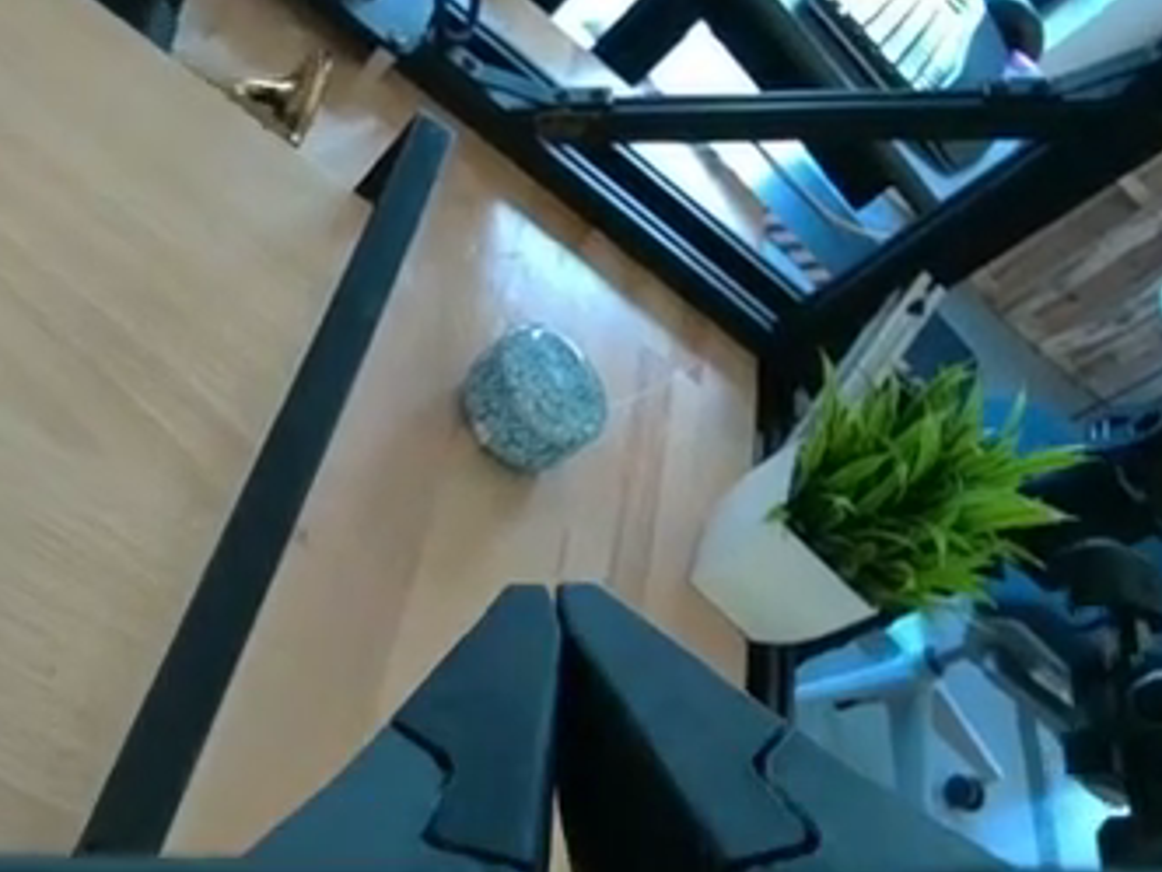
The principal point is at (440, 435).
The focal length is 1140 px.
Tell me the coordinates of the plant in the camera's frame of reference, where the axes are x forward, y right, z down, in cm.
(48.0, 19.8, 3.0)
Express the location of the thin black bar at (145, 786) relative to the camera as a 3D vector in cm, with the axes being x forward, y right, z down.
(16.0, -4.2, 5.0)
Can you work out the 3D position of the blue-grey ball relative to the camera? Please use x forward, y right, z down and give the numbers in cm.
(49.5, 4.2, -1.3)
